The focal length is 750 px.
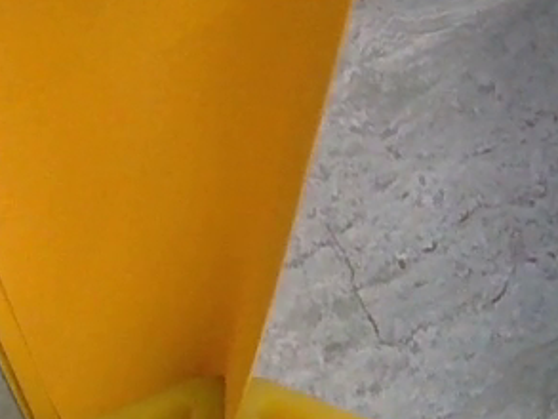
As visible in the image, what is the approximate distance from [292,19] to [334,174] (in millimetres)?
24

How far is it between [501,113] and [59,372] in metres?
0.098

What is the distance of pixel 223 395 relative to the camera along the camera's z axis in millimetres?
85

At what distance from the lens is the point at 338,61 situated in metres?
0.116

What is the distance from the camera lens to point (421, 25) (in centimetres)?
13.1

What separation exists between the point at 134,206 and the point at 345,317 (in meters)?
0.041

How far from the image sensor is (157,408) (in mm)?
82

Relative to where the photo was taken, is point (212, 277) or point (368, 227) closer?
point (212, 277)

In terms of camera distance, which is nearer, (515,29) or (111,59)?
(111,59)

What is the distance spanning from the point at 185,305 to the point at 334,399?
3.3cm

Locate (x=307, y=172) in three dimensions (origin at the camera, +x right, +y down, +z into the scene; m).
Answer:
(0.004, -0.006, 0.111)

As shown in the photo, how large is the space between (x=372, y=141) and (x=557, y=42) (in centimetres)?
6.3

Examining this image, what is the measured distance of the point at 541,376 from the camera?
0.150m

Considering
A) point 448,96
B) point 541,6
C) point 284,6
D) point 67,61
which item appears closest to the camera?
point 67,61

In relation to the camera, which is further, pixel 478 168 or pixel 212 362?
pixel 478 168

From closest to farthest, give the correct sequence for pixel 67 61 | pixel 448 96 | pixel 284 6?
pixel 67 61 → pixel 284 6 → pixel 448 96

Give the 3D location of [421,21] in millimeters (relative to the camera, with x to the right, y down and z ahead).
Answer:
(25, -33, 131)

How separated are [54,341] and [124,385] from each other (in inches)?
0.42

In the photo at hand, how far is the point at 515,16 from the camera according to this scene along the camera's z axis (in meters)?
0.150

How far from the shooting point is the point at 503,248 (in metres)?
0.144

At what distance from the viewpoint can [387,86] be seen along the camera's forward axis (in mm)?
125

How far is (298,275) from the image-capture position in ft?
0.363

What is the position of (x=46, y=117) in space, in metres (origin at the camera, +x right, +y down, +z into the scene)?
(-0.027, -0.011, 0.084)
